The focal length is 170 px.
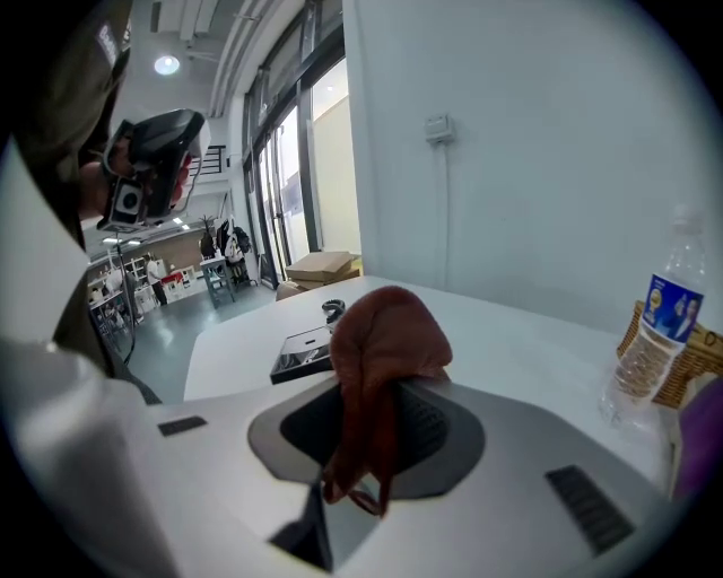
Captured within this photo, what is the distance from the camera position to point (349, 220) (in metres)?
1.22

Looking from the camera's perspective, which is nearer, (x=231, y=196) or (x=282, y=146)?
(x=282, y=146)

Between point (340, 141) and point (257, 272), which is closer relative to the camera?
point (340, 141)

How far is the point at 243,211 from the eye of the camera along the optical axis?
3.03 metres

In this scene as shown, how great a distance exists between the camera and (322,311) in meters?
0.41

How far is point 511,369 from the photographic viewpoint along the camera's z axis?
183mm

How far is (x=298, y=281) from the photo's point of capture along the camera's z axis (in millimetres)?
722

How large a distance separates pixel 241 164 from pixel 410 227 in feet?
14.41

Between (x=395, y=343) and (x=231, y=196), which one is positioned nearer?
(x=395, y=343)

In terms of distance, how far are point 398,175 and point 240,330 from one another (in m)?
0.67

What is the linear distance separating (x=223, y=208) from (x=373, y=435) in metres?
5.54

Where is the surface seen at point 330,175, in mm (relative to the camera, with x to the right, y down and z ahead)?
(-266, -918, 1221)

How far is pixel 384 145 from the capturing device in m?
0.52

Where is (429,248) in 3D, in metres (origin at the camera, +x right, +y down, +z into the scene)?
(0.224, -0.134, 0.544)

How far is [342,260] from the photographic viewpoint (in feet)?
2.28

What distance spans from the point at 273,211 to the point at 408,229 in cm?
211.1

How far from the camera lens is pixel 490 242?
406 mm
